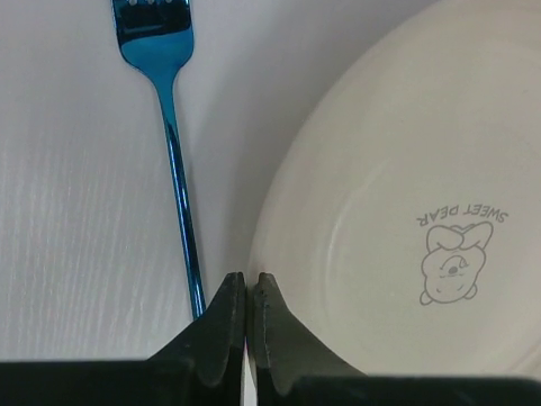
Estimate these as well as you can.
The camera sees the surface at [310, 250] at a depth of 16 cm.
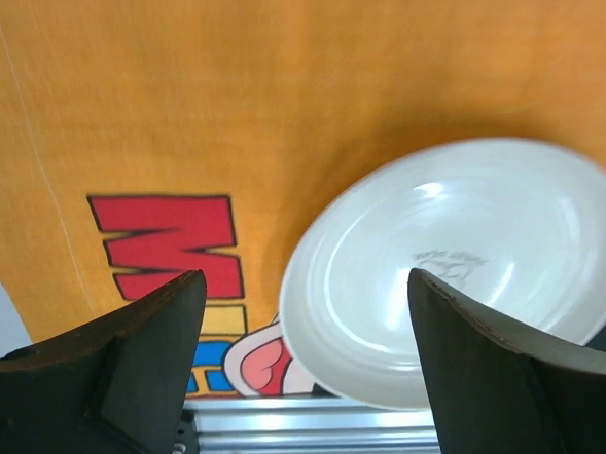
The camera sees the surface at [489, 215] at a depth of 22 cm.
